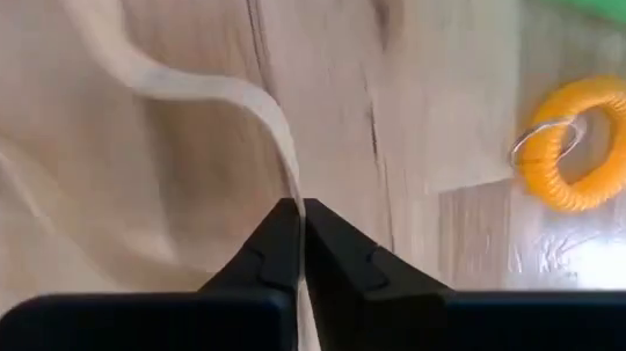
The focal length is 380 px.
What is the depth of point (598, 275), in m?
0.167
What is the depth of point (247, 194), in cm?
13.1
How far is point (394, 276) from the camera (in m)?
0.062
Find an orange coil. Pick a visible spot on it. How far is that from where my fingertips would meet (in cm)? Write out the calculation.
Where the fingertips would meet: at (307, 210), depth ~ 10.9 cm
Orange coil: at (603, 93), depth ~ 13.9 cm
Forward = object depth - fingertip depth = 13.9 - 10.9 = 3.0 cm
Right of the fingertips ~ 11.4 cm
Down from the fingertips ~ -3.8 cm
Straight-line distance = sqrt(forward**2 + right**2 + down**2) = sqrt(3.0**2 + 11.4**2 + (-3.8)**2) = 12.4 cm
